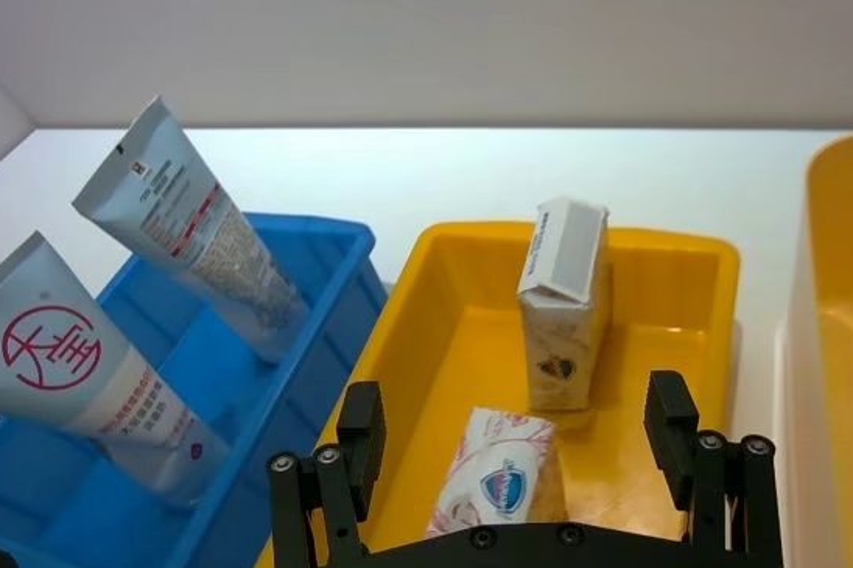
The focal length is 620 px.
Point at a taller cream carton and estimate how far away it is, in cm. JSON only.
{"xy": [561, 304], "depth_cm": 27.0}
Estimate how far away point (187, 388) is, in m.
0.428
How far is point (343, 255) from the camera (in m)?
0.403
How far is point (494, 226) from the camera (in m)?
0.362
